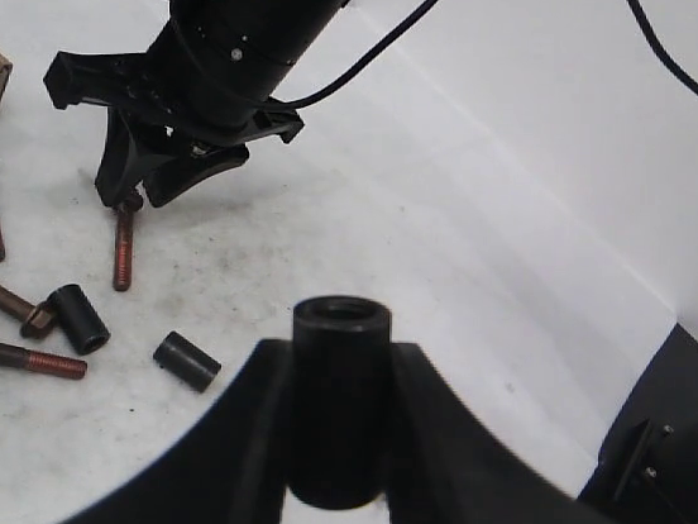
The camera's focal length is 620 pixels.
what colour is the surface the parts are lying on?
The surface is white to light grey.
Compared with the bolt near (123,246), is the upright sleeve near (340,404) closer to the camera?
yes
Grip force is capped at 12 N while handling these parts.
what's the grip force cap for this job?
The grip force cap is 12 N.
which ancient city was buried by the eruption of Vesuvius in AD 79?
Pompeii
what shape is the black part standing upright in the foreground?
It's a cylinder with a hole in its top end.
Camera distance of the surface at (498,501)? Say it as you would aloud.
seventy millimetres
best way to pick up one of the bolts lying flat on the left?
Grip across the shank, lift straight up
